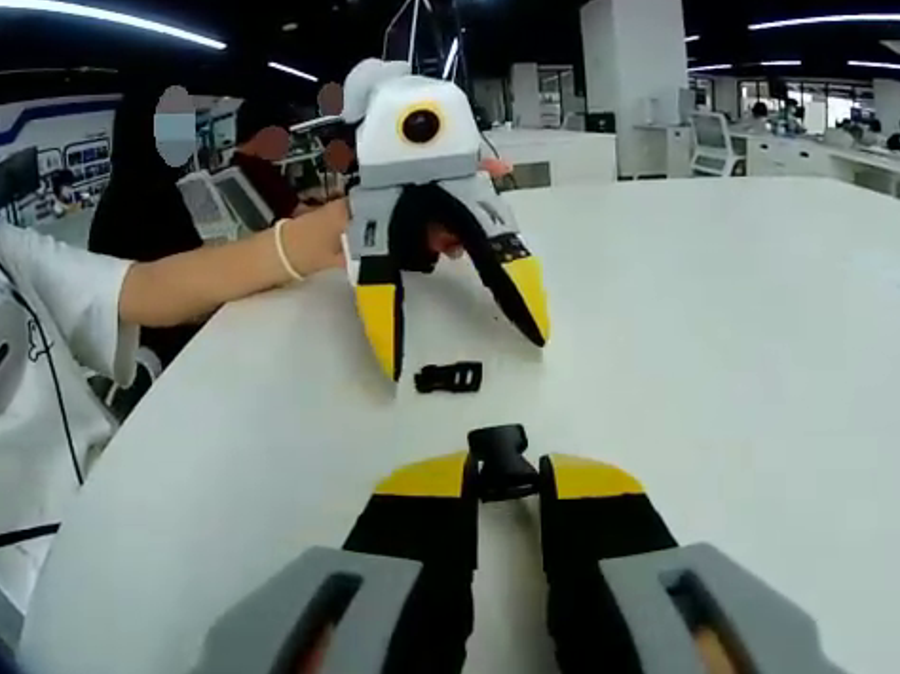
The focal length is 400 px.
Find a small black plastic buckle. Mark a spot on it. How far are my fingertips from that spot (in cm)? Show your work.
Where the fingertips would meet: pixel (544, 448), depth ≈ 12.8 cm
Small black plastic buckle: pixel (464, 376), depth ≈ 17.7 cm
Ahead = object depth − fingertip depth = 17.7 − 12.8 = 4.9 cm
Right of the fingertips ≈ -3.3 cm
Down from the fingertips ≈ -1.4 cm
Straight-line distance = √(ahead² + right² + down²) = √(4.9² + (-3.3)² + (-1.4)²) = 6.1 cm
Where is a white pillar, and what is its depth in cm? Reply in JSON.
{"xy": [633, 31], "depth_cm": 395.7}
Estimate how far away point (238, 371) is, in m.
0.191
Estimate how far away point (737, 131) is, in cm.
273.1
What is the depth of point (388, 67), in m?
0.211
